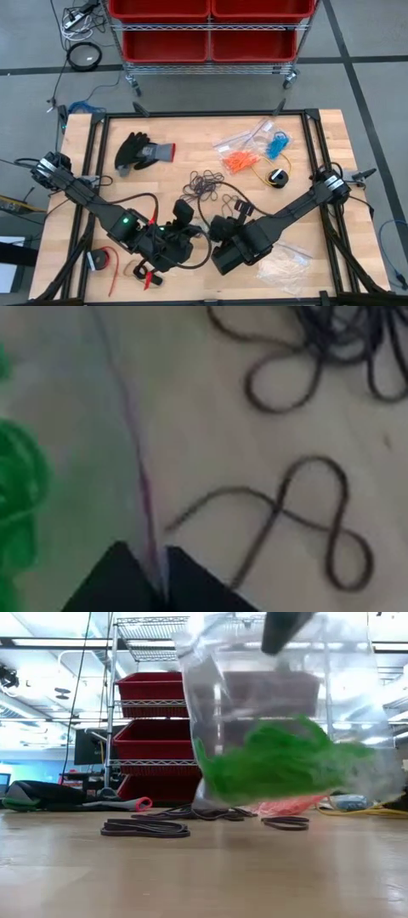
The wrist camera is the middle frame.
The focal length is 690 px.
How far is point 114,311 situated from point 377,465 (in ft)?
0.434

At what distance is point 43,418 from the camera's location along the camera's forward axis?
259 millimetres

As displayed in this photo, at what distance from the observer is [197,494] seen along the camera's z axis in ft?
0.920

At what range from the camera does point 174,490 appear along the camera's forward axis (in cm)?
27.7

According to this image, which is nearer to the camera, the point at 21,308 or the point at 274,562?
the point at 21,308

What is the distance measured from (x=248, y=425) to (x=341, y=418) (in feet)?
0.146

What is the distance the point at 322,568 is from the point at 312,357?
90 millimetres

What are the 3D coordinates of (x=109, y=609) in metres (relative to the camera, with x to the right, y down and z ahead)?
(-0.011, 0.017, 0.078)

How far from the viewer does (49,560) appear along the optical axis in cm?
25.2

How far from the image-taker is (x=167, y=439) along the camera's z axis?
0.279m

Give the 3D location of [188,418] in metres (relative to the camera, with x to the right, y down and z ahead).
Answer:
(-0.007, -0.016, 0.284)

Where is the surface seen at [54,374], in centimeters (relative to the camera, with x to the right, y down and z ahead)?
(-5.9, -3.3, 26.3)

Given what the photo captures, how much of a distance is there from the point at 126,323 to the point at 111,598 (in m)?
0.211

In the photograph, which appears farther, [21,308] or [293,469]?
[293,469]

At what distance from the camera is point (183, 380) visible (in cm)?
28.5

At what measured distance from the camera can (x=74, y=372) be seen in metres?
0.267

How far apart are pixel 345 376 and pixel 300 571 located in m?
0.088

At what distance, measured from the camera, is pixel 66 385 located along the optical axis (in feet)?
0.869

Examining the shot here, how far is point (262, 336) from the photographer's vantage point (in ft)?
0.993

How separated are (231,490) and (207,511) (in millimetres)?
14
